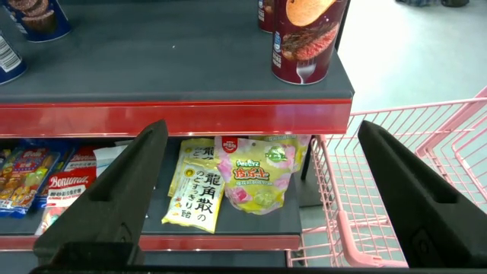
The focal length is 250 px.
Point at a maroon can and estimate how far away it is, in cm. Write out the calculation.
Position in the image: (305, 38)
Opposite edges: (272, 40), (334, 42)
Apparent size = √((334 - 272)² + (42 - 40)²) = 62 px
Real size ≈ 6.1 cm
Distance from the camera = focal length · real size / apparent size = 250 · 6.1 / 62 = 24.6 cm
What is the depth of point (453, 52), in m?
2.067
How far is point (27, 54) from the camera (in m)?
0.355
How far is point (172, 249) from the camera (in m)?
0.612
